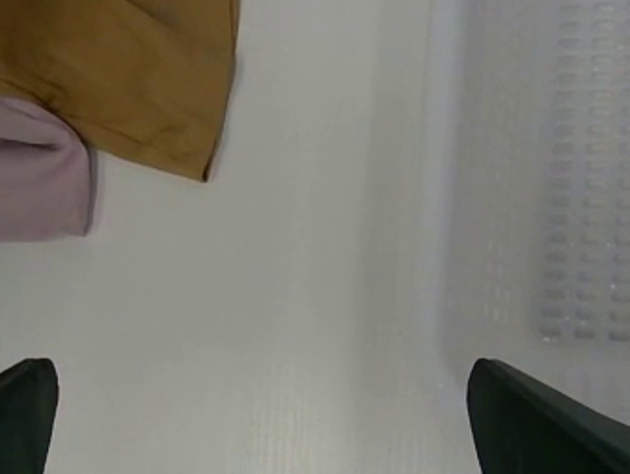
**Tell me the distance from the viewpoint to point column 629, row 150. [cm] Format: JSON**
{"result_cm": 38.4}

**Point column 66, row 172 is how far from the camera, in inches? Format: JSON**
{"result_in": 19.0}

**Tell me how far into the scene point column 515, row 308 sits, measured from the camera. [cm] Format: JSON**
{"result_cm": 38.8}

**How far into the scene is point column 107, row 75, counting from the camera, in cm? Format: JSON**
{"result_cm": 48.3}

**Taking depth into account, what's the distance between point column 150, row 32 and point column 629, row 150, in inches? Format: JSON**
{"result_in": 11.5}

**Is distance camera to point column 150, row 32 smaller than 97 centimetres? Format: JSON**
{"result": true}

